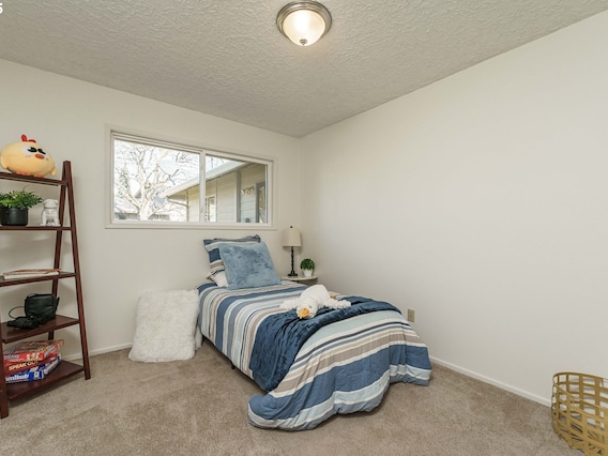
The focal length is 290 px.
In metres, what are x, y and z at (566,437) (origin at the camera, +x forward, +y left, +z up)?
(1.61, -1.41, -1.12)

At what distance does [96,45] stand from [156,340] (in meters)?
2.32

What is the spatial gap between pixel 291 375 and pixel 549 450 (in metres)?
1.38

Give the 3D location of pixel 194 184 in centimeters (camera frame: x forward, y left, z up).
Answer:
(328, 124, 49)

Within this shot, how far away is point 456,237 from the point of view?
2433mm

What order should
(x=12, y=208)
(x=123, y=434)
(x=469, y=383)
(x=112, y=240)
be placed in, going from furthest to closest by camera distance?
1. (x=112, y=240)
2. (x=469, y=383)
3. (x=12, y=208)
4. (x=123, y=434)

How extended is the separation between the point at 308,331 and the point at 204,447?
788 millimetres

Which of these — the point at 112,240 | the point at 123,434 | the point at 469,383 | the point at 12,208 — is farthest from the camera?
the point at 112,240

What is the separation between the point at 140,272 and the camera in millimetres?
2787

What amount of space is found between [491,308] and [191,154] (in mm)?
3191

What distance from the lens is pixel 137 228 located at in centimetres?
278

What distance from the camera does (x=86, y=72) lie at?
92.9 inches

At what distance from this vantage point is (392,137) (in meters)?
2.90

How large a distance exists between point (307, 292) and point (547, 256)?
163 cm

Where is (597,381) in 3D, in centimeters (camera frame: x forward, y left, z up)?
(175, -171, -89)

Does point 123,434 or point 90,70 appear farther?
point 90,70

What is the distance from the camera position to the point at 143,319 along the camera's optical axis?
2541mm

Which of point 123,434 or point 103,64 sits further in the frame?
point 103,64

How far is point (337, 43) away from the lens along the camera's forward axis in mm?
2015

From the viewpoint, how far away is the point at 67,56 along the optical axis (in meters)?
2.14

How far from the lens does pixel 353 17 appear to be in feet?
5.84

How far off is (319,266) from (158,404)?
229cm

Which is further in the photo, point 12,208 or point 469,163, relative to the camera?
point 469,163
